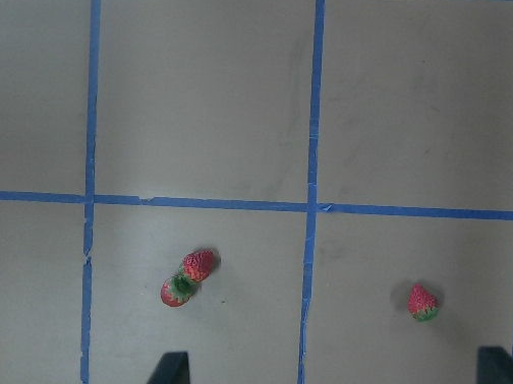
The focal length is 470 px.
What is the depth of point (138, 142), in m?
0.51
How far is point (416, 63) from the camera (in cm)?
50.8
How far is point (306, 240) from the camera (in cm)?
51.5
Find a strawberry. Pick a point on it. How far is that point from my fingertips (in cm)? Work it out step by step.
Where the fingertips would meet: pixel (330, 360), depth ≈ 16.0 cm
Strawberry: pixel (422, 305), depth ≈ 49.4 cm
Ahead = object depth - fingertip depth = 49.4 - 16.0 = 33.4 cm
Right of the fingertips ≈ 12.2 cm
Down from the fingertips ≈ 6.2 cm
Total distance = √(ahead² + right² + down²) = √(33.4² + 12.2² + 6.2²) = 36.1 cm
